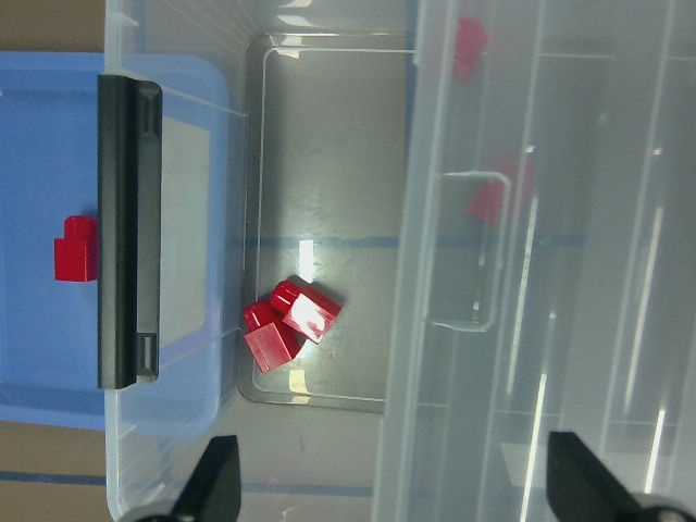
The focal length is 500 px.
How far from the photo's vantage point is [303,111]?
1.416ft

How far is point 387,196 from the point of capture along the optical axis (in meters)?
0.434

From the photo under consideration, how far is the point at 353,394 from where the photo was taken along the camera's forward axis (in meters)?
0.457

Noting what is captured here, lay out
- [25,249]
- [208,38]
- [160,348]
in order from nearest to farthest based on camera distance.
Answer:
1. [160,348]
2. [208,38]
3. [25,249]

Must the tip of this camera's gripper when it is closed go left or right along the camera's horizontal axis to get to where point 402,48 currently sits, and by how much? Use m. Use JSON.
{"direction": "right", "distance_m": 0.031}

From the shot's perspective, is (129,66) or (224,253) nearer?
(129,66)

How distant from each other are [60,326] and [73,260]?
3.27 inches

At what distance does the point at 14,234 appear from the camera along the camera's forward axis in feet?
1.541

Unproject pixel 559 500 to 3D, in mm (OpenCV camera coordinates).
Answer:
(57, 65, 137)

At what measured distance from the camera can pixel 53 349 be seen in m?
0.479

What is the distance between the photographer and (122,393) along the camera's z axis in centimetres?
29.7

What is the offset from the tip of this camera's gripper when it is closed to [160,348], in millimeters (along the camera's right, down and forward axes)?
(-133, -3, 158)

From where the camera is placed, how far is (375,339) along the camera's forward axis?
0.449 m

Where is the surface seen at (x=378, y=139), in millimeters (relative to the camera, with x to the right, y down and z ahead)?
(24, -105, 429)

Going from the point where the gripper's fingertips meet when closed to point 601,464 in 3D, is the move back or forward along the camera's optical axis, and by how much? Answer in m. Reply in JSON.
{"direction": "back", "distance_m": 0.036}

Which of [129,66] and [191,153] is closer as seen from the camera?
[129,66]

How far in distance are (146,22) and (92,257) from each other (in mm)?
231

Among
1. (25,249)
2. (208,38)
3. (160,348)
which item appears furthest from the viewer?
(25,249)

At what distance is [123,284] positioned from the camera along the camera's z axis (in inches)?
11.21

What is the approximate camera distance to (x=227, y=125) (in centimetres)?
41.2

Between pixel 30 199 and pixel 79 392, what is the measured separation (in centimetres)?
18.6

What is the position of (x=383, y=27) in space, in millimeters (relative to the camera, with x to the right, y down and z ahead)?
(27, -195, 417)

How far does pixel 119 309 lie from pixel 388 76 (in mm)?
279

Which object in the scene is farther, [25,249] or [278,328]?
[25,249]

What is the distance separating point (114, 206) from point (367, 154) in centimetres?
21.9

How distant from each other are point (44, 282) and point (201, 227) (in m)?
0.205

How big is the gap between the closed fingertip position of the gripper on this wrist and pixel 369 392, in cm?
30.1
